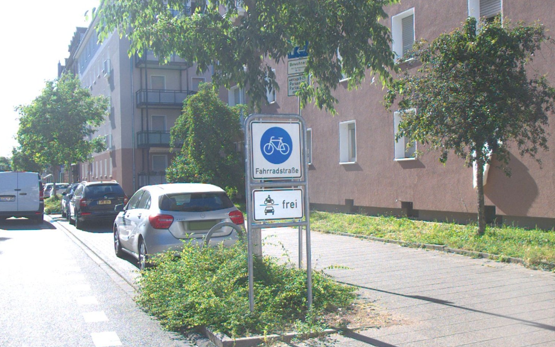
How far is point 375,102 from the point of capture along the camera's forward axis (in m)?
19.4

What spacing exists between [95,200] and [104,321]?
42.2 feet

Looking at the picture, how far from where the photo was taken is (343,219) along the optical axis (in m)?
18.0

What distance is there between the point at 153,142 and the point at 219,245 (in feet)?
110

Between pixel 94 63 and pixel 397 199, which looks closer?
pixel 397 199

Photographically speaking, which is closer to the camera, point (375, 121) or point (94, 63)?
point (375, 121)

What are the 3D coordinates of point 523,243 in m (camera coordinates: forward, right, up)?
(10.61, 4.34, -1.18)

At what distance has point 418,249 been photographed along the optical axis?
37.4ft

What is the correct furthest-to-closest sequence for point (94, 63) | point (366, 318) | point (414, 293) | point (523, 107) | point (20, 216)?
point (94, 63) → point (20, 216) → point (523, 107) → point (414, 293) → point (366, 318)

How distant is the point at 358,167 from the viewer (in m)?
20.3

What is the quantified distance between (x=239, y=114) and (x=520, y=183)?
1418 cm

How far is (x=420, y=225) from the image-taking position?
1481cm

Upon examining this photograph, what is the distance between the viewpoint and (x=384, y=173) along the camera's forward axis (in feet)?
62.3

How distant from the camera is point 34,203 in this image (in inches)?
840

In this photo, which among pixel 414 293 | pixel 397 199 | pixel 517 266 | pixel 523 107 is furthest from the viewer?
pixel 397 199

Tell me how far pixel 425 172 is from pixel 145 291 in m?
11.0

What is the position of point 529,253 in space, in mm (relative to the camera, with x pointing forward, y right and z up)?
(10181, 4257, -1285)

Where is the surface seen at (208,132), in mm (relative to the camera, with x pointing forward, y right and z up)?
(25578, -2979, 1683)

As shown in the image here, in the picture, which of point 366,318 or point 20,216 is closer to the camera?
point 366,318

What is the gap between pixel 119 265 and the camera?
10755 mm

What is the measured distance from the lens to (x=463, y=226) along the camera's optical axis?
1443 cm

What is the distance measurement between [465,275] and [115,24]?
19.7 feet

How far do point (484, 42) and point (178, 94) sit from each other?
3434cm
